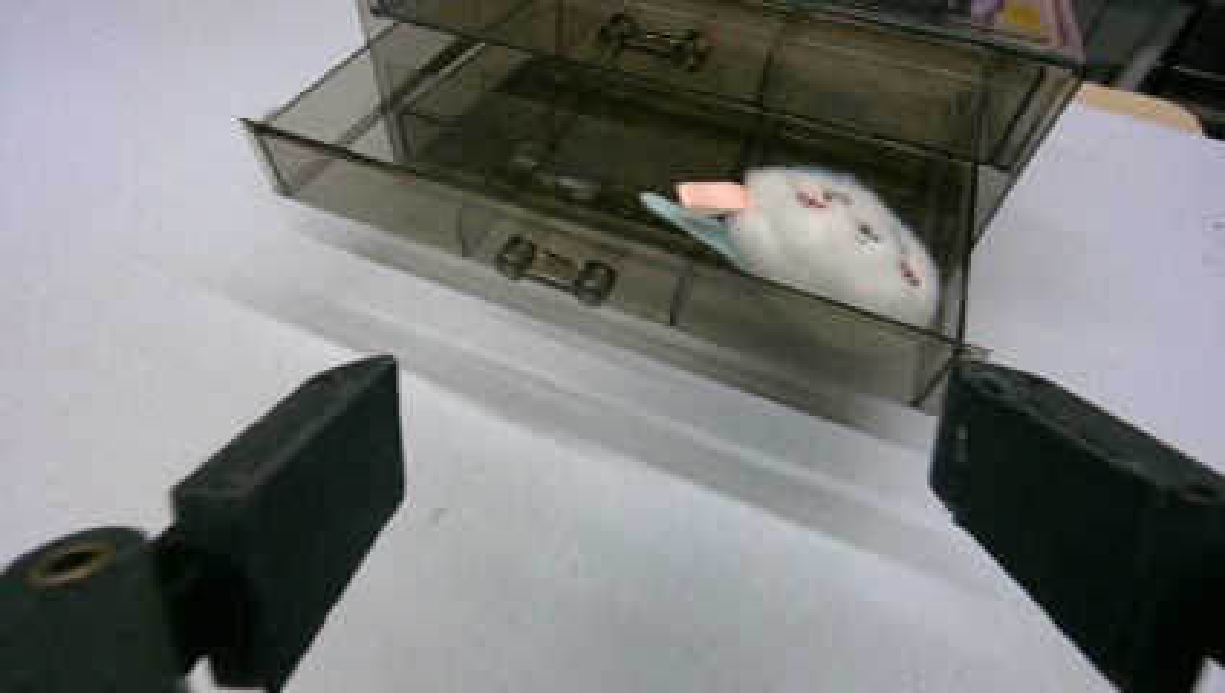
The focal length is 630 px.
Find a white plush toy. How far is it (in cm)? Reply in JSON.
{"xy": [842, 238], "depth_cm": 16.1}
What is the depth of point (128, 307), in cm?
22.4
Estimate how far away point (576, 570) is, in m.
0.172
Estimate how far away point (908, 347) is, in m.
0.158
